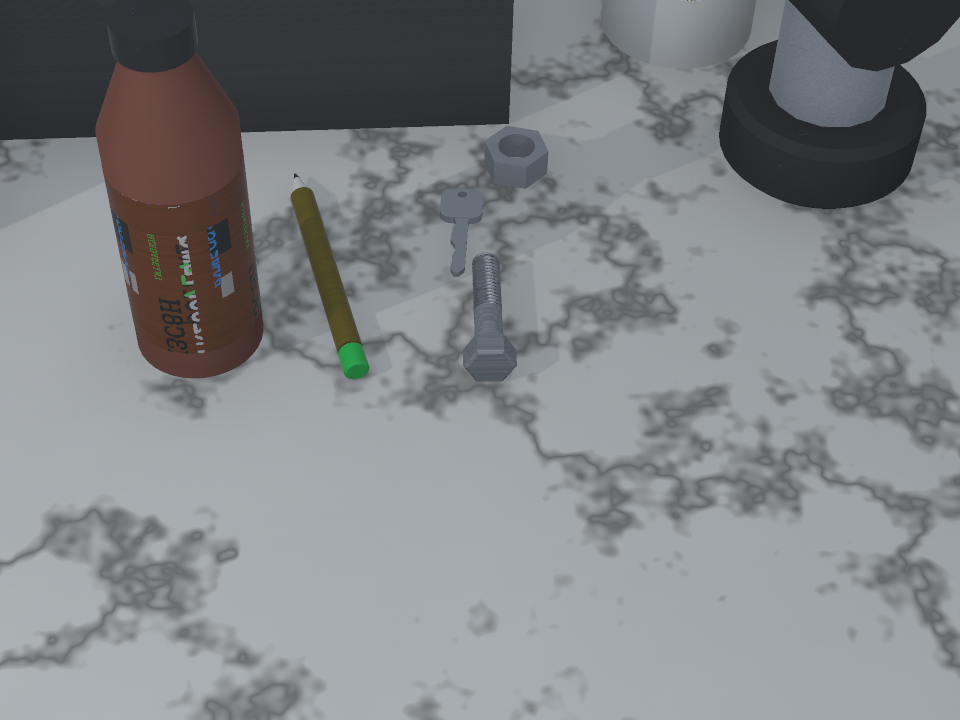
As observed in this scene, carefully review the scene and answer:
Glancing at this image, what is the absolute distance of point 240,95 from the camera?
752 mm

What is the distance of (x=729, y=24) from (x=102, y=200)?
309 mm

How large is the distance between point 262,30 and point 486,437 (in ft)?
0.712

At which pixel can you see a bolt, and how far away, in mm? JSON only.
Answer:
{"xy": [489, 336], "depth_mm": 657}

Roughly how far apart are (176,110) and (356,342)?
135 millimetres

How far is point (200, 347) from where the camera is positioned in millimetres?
651

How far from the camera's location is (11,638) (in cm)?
58.1

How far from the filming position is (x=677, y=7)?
2.557ft

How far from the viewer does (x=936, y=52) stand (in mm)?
818

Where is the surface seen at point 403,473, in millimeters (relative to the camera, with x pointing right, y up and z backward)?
(-30, -44, -634)

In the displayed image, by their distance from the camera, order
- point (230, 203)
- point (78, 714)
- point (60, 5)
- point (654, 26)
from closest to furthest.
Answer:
point (78, 714)
point (230, 203)
point (60, 5)
point (654, 26)

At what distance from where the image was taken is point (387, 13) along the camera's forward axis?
724 millimetres

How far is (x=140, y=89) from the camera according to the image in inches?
22.44

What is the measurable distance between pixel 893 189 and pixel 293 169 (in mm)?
272

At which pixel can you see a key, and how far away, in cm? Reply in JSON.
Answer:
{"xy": [462, 215], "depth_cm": 72.7}

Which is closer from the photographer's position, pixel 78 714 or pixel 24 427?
pixel 78 714

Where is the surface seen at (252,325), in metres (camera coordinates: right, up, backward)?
(-0.092, 0.014, -0.664)

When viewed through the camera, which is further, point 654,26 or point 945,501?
point 654,26

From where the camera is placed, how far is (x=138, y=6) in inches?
22.33
